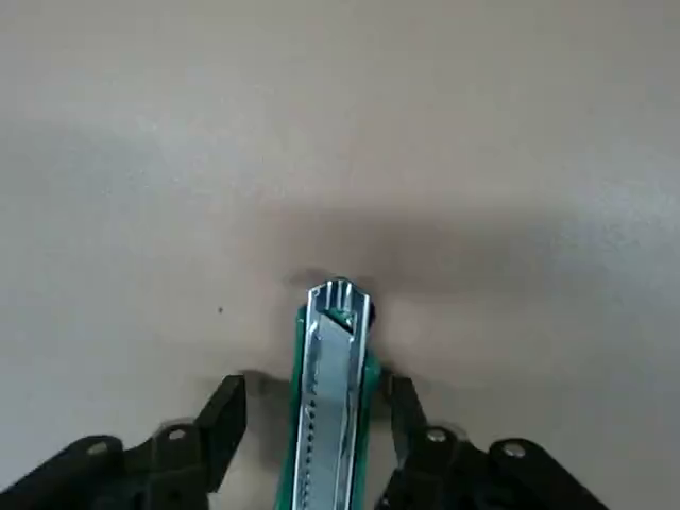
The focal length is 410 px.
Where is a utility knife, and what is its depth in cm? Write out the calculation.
Location: (330, 400)
Endpoints: (291, 392), (371, 400)
Span in the image = √((371 − 291)² + (400 − 392)²) = 80 px
Real span ≈ 2.8 cm
Distance = focal length × real span ÷ span in the image = 410 × 2.8 ÷ 80 = 14.3 cm
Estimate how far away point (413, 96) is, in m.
0.142
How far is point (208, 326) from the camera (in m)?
0.156
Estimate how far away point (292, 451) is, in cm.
14.2
